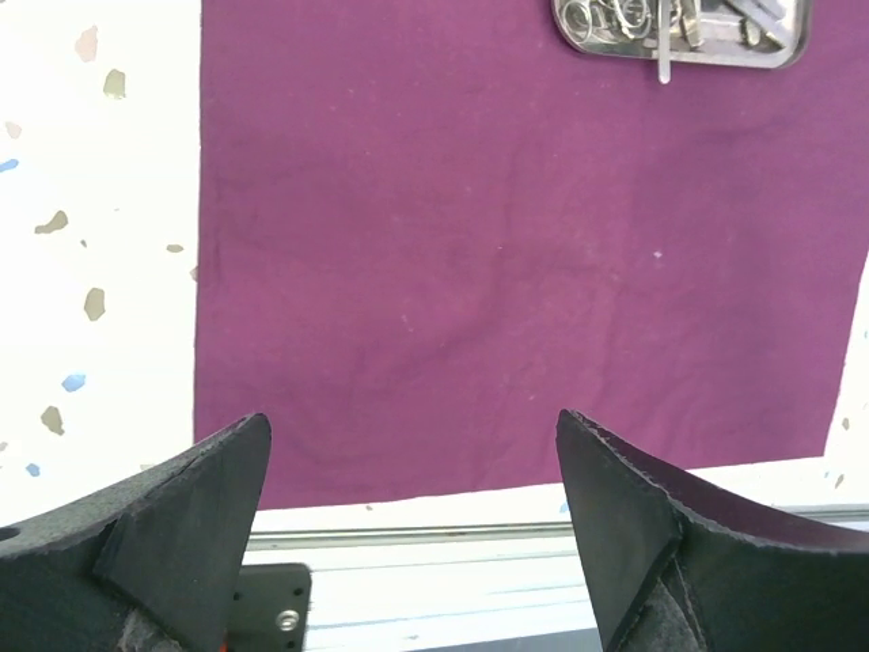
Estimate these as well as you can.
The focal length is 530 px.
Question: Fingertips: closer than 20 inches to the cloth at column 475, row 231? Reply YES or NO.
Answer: YES.

